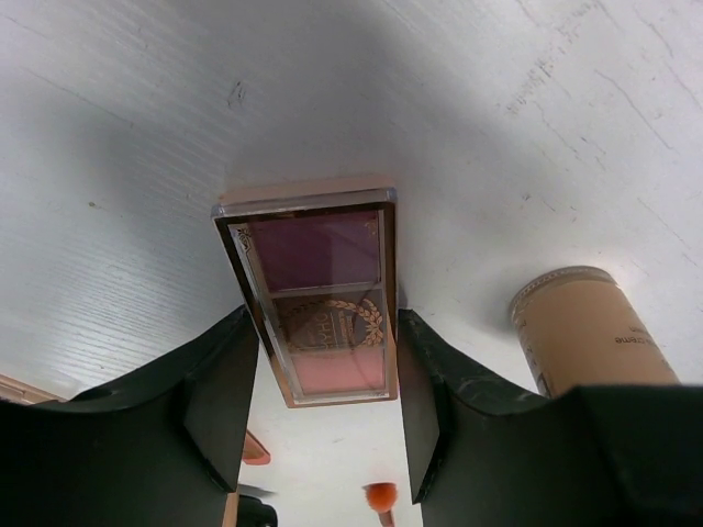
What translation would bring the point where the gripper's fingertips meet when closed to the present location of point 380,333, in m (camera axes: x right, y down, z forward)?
(0.018, 0.006, 0.000)

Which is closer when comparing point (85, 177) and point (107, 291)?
point (85, 177)

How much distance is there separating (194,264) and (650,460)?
12.4cm

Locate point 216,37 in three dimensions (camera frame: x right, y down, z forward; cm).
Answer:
(-2.6, -4.7, 8.7)

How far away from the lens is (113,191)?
0.112m

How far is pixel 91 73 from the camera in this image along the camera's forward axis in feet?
0.298

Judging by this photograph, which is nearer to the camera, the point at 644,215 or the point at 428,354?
the point at 428,354

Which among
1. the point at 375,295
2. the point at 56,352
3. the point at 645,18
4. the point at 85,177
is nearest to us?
the point at 645,18

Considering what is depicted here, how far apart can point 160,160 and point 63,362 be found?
0.111 m

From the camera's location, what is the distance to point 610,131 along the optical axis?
106mm

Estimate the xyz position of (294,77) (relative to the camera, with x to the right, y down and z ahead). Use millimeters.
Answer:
(-10, -41, 93)

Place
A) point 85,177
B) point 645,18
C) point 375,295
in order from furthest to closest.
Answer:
point 375,295, point 85,177, point 645,18

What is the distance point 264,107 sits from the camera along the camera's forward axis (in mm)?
98

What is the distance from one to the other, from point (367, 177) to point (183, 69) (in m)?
0.049

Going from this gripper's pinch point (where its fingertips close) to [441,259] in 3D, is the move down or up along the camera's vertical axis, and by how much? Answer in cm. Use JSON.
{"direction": "up", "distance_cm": 1.9}

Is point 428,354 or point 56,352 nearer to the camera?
point 428,354

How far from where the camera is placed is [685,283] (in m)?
0.149

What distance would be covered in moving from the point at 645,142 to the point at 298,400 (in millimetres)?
145

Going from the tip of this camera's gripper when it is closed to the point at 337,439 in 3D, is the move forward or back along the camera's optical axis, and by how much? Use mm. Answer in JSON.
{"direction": "forward", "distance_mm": 82}

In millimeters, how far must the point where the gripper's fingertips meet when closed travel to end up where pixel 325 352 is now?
15

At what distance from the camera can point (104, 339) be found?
0.520ft

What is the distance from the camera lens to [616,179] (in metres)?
0.116

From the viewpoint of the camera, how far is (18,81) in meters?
0.091

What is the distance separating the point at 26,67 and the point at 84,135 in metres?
0.016

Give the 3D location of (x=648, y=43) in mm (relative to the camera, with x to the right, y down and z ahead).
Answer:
(65, -48, 91)

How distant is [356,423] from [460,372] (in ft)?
0.472

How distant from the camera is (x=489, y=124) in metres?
0.103
